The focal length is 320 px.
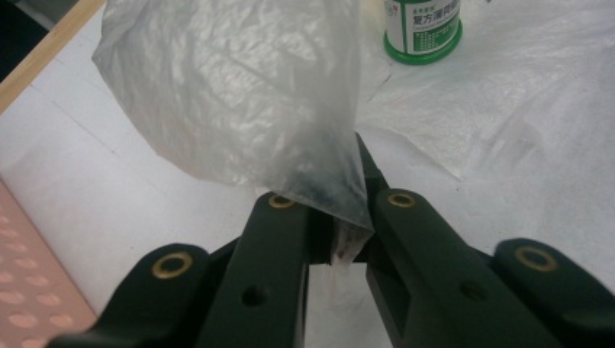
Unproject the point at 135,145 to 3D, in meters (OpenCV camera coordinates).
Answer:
(-0.113, -0.019, 0.205)

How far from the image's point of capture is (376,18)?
183 mm

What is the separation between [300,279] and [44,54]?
414mm

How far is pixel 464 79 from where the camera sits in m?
0.151

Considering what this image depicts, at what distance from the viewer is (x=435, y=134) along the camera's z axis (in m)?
0.145

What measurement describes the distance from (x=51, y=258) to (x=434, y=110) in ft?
0.726

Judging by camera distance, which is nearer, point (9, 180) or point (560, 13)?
point (560, 13)

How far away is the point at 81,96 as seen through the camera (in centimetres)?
24.6

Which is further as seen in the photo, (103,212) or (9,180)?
(9,180)

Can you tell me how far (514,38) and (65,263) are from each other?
27.1cm

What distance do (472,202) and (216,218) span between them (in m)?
0.121

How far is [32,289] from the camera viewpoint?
14.4 cm

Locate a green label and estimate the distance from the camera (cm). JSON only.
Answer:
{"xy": [422, 28], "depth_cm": 14.2}

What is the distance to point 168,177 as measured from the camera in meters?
0.185

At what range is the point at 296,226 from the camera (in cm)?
7.2

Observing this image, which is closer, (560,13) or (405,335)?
(405,335)

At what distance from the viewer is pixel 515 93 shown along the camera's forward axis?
0.141 metres

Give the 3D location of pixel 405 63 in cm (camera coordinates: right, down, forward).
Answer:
(5.1, -5.8, 16.4)

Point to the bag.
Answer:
(240,93)
